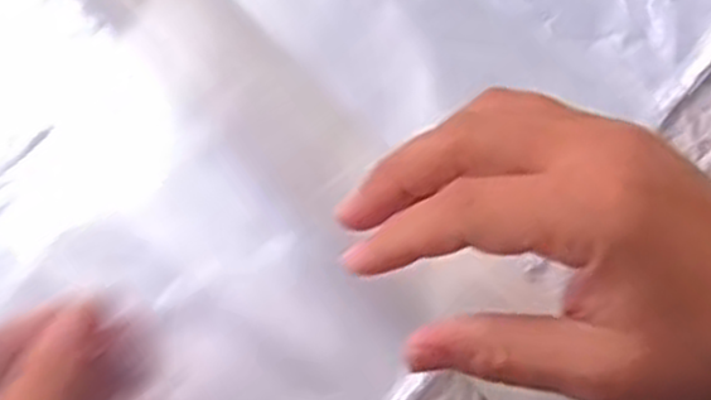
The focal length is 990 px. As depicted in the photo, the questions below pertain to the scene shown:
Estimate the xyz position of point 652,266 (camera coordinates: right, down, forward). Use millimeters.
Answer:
(73, 16, 244)

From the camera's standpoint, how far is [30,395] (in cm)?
29.3

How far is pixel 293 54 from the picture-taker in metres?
0.381

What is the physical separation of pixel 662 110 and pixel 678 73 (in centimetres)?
1.8

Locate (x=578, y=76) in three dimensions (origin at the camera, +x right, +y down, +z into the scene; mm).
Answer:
(88, -49, 391)

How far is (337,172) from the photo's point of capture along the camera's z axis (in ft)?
1.206

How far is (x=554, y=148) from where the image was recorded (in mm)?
260

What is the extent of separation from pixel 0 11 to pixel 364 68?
0.507 ft

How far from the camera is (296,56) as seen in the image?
38.1 cm

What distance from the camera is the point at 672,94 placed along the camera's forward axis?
389mm

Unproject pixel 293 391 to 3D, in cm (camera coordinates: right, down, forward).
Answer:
(-2.2, 6.9, 36.3)

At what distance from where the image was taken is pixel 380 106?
376 mm

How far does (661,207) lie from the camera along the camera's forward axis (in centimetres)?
24.6

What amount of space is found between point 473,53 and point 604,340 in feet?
0.540

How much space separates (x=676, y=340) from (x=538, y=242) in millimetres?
41

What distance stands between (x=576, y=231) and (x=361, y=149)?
13.5 cm

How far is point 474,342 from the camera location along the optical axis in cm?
26.5

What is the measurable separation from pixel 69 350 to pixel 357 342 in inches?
4.13
